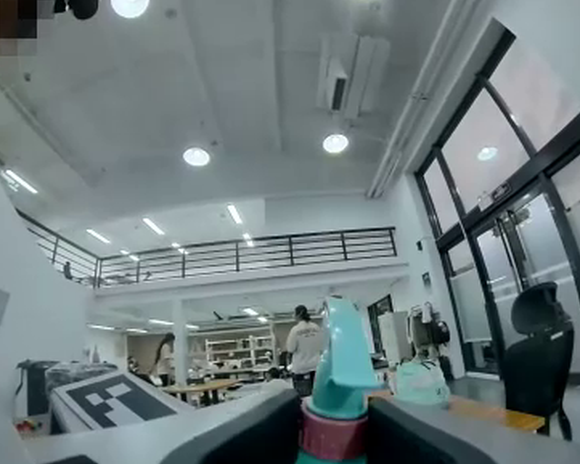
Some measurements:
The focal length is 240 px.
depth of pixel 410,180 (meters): 4.38
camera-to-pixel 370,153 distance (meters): 4.69
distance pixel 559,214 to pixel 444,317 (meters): 2.36
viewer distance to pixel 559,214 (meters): 1.64
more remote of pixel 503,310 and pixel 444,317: pixel 444,317
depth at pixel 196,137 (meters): 4.09
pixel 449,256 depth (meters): 3.59
